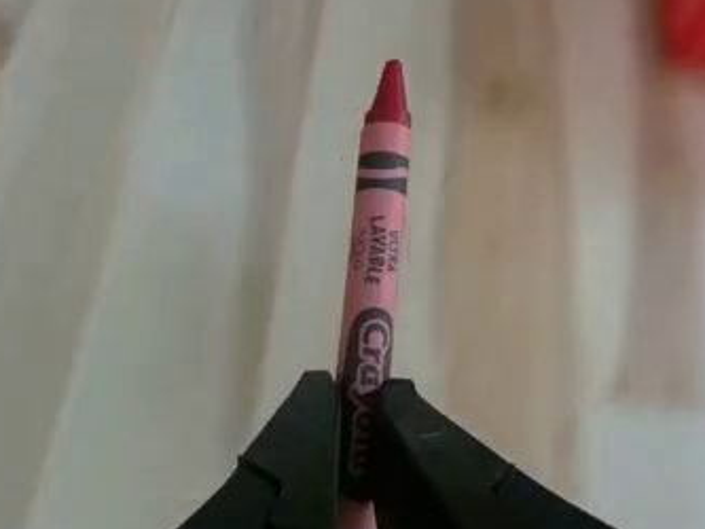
- viewer distance to the spot at (85,379): 16 centimetres
- viewer distance to the red crayon at (367,326): 10 centimetres
- the spot at (229,420) camera range: 16 centimetres
- d(the spot at (665,381), the red crayon at (367,326)): 13 centimetres
- front-most of the spot at (153,487), the spot at (665,381): The spot at (153,487)
- deeper object, the spot at (30,199) vs the spot at (608,250): The spot at (608,250)
- the spot at (301,170) camera range: 20 centimetres
